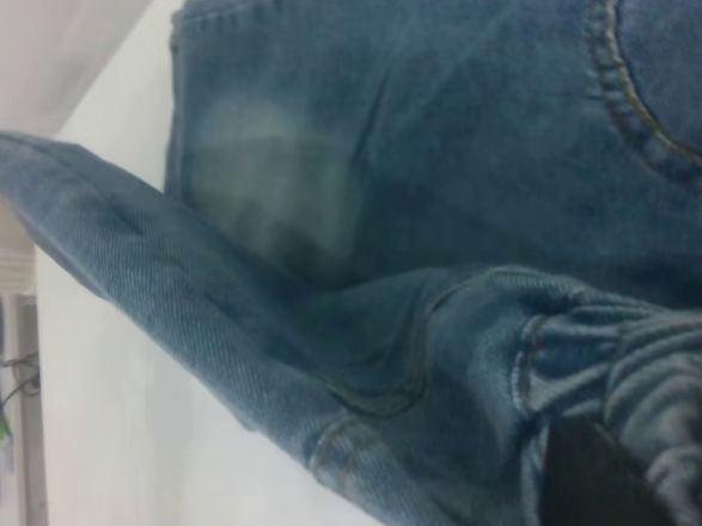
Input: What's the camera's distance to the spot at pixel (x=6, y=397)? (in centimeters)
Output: 161.4
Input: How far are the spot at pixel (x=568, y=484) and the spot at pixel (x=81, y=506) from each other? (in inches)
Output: 29.9
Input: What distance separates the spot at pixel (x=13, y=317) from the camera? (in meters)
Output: 1.599
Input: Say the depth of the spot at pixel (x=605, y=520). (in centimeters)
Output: 9.1
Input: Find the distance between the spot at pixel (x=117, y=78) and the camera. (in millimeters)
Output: 669
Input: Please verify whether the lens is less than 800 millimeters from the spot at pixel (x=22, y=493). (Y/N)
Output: N
